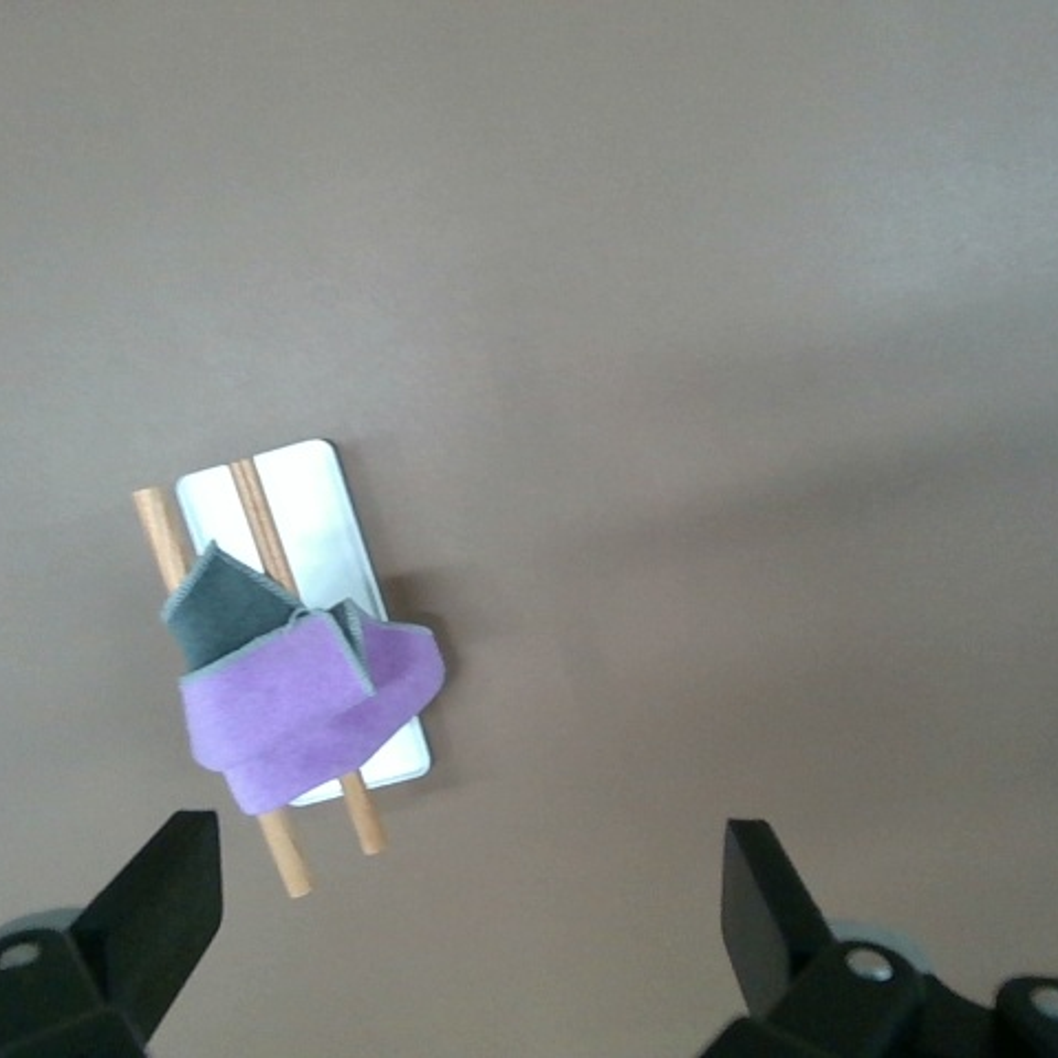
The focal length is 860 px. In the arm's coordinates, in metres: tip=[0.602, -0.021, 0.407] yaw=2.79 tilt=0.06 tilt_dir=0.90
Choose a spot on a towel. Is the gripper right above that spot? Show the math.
Towel: at (292, 706)
Spot straight below the gripper: (523, 543)
Offset right in the picture ≈ -0.120 m
Offset up in the picture ≈ -0.064 m
Picture right, in the arm's axes = (cos(yaw), sin(yaw)) = (cos(2.79), sin(2.79)) = (-0.939, 0.344)
Picture up, in the arm's axes = (-sin(yaw), cos(yaw)) = (-0.344, -0.939)
Move = offset right × picture right + offset up × picture up = -0.120 × (-0.939, 0.344) + (-0.064) × (-0.344, -0.939) = (0.135, 0.019) m
New position = tip + move = (0.602, -0.021) + (0.135, 0.019) = (0.737, -0.002) m
Distance to move = √(0.135² + 0.019²) = 0.136 m
Lined up (within 0.02 m)? 0.136 ≥ 0.02, so no
